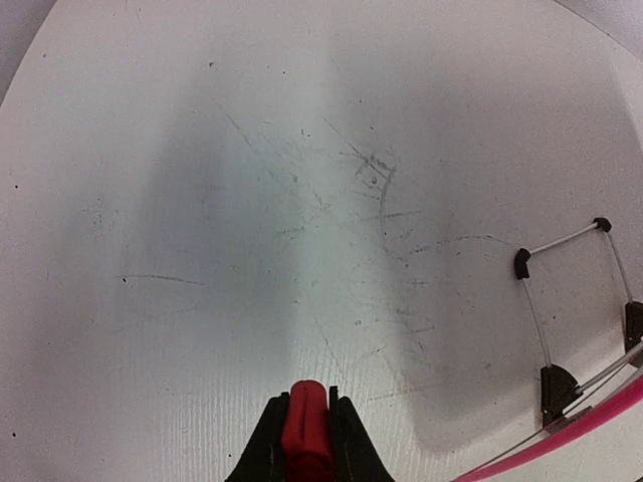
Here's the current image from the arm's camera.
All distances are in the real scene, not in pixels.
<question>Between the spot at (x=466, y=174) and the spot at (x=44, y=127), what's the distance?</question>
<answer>~352 mm</answer>
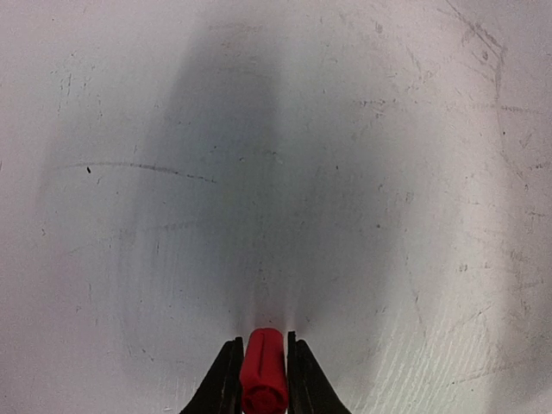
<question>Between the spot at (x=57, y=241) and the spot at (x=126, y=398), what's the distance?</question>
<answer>~78 mm</answer>
